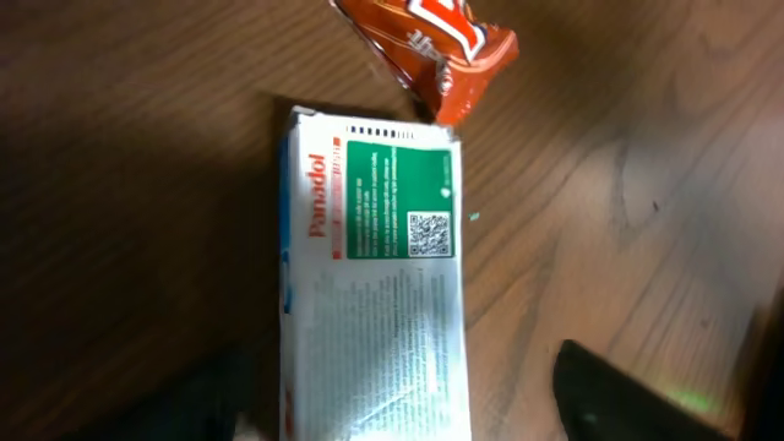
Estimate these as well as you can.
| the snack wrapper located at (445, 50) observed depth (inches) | 5.2 |
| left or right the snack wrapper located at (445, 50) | right |
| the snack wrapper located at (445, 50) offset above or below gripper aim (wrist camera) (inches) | up: 2.6 |
